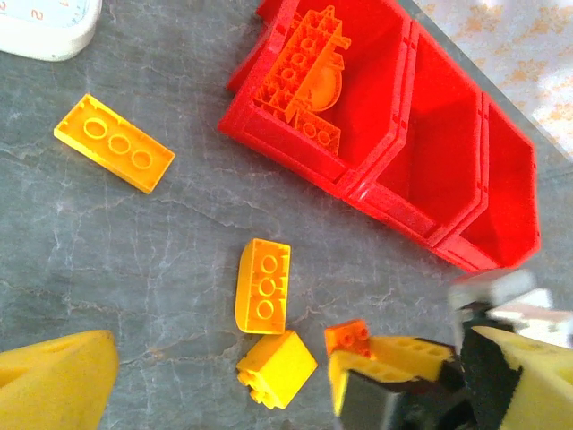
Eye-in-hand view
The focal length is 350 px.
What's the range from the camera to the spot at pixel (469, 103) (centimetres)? 37.3 centimetres
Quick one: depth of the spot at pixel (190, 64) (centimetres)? 27.5 centimetres
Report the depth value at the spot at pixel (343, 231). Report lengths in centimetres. 33.1 centimetres
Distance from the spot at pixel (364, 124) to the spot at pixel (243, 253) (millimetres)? 150 millimetres
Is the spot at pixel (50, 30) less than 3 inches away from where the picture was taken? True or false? false
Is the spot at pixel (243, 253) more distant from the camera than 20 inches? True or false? false
